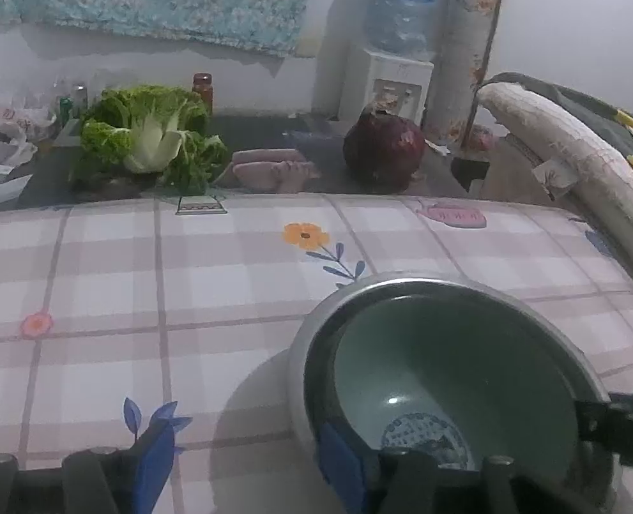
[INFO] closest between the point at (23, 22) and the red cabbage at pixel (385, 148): the red cabbage at pixel (385, 148)
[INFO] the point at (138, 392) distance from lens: 22.2 cm
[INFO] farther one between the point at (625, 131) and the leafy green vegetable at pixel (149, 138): the point at (625, 131)
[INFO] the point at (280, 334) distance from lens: 27.3 cm
